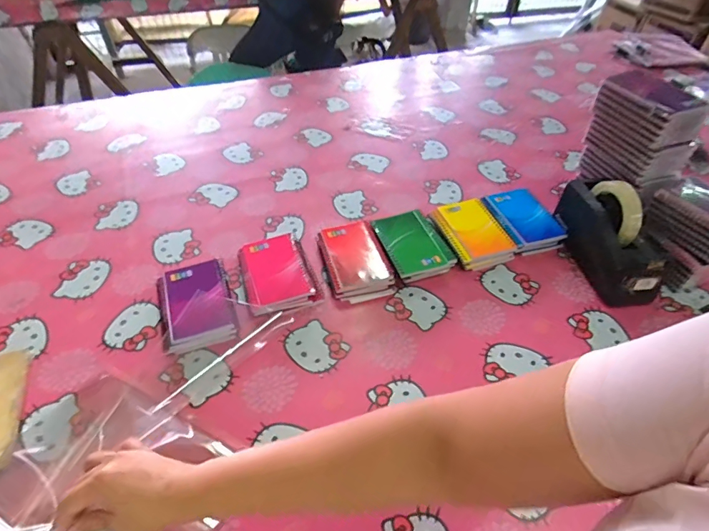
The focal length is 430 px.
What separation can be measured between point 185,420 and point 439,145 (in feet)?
2.41

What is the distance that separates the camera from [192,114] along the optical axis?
1.03m

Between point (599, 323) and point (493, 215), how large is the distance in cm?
23.9

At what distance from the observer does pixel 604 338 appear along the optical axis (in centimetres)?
61.2

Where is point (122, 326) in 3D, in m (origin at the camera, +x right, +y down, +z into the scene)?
(-0.328, 0.087, 0.612)

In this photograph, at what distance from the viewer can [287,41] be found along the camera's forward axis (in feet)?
6.03

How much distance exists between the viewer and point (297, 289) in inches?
25.19

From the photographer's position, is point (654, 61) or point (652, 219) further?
point (654, 61)

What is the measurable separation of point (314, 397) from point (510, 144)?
28.49 inches

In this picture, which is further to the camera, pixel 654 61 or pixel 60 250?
pixel 654 61

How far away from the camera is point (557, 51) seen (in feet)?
4.32

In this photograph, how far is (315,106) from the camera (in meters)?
1.07

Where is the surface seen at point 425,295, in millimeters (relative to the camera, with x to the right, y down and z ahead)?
(108, 46, 657)

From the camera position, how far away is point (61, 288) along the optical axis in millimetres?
656

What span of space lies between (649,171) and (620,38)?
37.10 inches

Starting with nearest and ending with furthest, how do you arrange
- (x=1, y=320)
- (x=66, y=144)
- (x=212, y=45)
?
1. (x=1, y=320)
2. (x=66, y=144)
3. (x=212, y=45)

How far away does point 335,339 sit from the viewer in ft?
1.98

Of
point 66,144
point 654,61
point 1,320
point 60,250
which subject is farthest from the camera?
point 654,61

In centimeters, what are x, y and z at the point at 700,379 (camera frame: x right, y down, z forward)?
(16.0, 5.3, 20.0)

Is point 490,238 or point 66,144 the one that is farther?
point 66,144

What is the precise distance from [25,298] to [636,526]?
76.2 cm

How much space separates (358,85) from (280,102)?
22.8 cm

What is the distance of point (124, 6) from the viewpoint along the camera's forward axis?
1.67 meters
